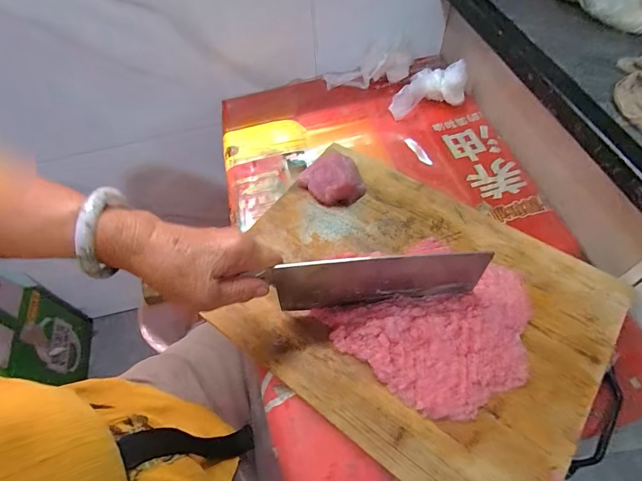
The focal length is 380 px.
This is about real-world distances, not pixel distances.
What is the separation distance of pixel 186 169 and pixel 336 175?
38.3 centimetres

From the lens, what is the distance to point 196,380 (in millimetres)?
515

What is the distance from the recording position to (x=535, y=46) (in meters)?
0.443

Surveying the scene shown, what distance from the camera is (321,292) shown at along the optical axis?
15.17 inches

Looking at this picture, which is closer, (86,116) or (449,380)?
(449,380)

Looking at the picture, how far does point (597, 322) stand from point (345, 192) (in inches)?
11.90

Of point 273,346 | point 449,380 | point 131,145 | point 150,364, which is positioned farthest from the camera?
point 131,145

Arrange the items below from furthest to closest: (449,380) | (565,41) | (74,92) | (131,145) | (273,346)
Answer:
(131,145) > (74,92) > (565,41) > (273,346) > (449,380)

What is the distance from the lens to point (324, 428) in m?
0.372

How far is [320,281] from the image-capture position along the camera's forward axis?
0.369m

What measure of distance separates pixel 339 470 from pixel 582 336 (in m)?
0.270

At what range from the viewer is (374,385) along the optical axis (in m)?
0.367

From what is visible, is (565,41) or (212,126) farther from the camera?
(212,126)

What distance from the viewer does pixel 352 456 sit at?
1.165 ft

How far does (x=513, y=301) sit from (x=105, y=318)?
1185 mm

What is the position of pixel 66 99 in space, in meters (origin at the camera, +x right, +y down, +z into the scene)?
(-0.397, -0.221, 0.588)

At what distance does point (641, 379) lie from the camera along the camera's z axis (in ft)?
1.196

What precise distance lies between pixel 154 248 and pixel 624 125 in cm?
43.9

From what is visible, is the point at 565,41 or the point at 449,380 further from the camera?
the point at 565,41

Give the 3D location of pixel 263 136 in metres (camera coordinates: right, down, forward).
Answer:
(-0.091, -0.166, 0.597)

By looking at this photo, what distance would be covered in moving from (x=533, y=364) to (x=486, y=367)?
4.8cm

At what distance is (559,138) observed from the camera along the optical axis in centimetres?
51.1

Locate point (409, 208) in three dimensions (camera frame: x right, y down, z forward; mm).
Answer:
(112, -41, 474)
